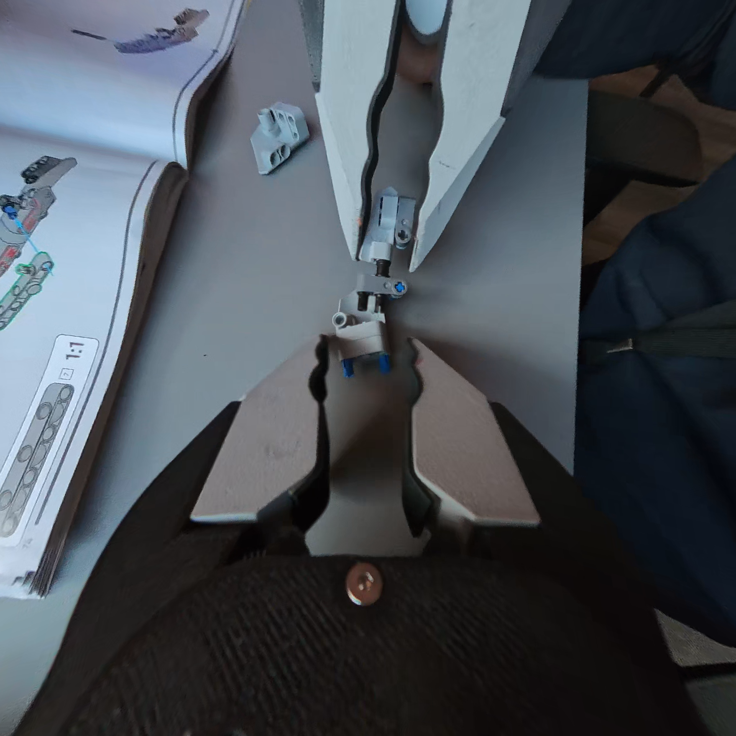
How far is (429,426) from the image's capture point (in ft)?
0.279

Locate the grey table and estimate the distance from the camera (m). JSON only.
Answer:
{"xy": [247, 318], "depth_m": 0.153}

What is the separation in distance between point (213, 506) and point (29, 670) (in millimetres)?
127

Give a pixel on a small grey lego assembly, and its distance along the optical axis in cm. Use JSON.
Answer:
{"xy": [360, 330], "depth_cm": 14.4}

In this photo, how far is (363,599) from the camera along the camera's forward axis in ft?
0.172

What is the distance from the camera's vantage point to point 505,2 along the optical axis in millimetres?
99

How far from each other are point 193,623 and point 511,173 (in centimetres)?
25.5

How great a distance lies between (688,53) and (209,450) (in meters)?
0.404

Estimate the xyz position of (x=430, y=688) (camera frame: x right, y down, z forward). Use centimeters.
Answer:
(0.8, 4.1, 4.0)

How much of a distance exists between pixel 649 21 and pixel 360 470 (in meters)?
0.341

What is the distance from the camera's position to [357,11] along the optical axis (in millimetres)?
106

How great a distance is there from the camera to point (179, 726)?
0.037 m

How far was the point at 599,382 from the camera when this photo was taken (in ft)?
0.743

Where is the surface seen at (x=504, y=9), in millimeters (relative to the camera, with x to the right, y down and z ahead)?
(44, -116, 100)

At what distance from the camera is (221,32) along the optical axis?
19.3 centimetres

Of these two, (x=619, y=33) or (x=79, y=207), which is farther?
(x=619, y=33)

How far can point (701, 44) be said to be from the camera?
8.73 inches

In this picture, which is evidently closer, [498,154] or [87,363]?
[87,363]

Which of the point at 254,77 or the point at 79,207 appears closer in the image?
the point at 79,207
